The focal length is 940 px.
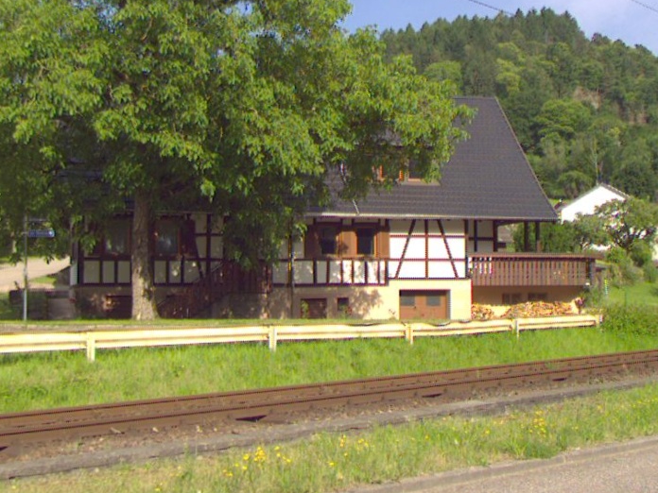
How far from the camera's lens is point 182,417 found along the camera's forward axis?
9.74m

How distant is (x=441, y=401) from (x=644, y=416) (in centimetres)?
268

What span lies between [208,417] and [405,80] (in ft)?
61.7

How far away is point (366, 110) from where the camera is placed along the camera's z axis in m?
26.3

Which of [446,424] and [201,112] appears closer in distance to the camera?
[446,424]

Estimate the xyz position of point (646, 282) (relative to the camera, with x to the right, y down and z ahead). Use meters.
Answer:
(26.58, 3.01, 81.90)

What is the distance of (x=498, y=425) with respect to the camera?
9075mm

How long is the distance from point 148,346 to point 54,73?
6.75 m

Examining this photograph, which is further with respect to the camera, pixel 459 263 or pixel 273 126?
pixel 459 263

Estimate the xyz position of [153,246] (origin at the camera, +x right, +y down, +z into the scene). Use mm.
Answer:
(-6313, 12, 33262)

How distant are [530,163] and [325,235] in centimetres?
884

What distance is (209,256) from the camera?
3392 cm

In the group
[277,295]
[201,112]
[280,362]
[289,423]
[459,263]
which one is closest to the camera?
[289,423]

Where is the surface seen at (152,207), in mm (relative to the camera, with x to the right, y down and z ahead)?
(-5535, -1191, 29004)

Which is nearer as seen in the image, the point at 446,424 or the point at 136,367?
the point at 446,424

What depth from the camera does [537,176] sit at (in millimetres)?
38929

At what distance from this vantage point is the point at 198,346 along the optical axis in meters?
16.8

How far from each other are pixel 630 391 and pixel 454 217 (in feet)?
81.6

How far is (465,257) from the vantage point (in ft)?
121

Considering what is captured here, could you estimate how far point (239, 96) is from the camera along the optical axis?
24348mm

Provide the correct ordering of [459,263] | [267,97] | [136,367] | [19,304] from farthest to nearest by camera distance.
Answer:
[459,263]
[19,304]
[267,97]
[136,367]

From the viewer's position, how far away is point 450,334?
21767 mm

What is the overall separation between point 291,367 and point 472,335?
21.5 ft
